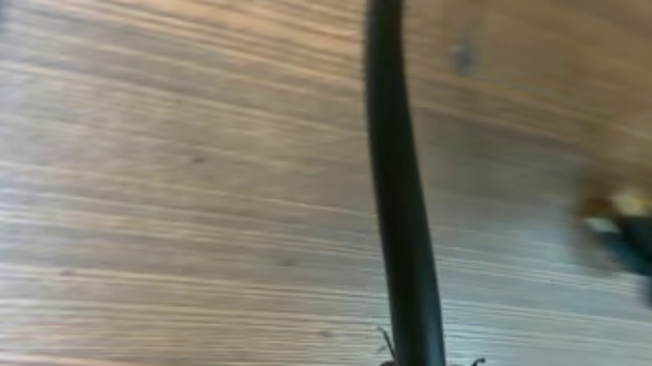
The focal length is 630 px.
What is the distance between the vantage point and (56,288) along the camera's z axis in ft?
0.74

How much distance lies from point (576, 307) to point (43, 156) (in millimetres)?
230

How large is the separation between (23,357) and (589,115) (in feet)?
0.75

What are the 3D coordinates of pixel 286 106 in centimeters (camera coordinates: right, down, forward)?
(-1.2, -2.6, 21.7)

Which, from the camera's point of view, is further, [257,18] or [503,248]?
[503,248]

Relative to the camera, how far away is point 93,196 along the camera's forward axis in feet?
0.71

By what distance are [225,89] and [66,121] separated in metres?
0.05

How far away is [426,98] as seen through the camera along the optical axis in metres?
0.23

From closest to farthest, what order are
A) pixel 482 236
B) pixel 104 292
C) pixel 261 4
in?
pixel 261 4 → pixel 104 292 → pixel 482 236

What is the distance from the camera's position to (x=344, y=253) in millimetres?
244

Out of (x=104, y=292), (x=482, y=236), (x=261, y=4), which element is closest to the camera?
(x=261, y=4)

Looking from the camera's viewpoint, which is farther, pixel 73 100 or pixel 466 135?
pixel 466 135

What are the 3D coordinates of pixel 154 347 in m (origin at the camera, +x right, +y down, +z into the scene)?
(-0.062, 0.061, 0.242)

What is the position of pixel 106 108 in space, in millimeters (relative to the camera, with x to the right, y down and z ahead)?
(-67, -23, 206)

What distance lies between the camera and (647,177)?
26.4 centimetres

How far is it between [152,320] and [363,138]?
0.330ft

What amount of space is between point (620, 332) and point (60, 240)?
0.25 m

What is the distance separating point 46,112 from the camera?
0.20m

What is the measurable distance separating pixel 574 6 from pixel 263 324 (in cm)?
17.1

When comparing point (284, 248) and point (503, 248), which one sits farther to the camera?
point (503, 248)

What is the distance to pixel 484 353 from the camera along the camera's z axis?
28.1 cm

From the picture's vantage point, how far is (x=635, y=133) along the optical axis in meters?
0.25

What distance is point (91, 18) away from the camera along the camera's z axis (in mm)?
195
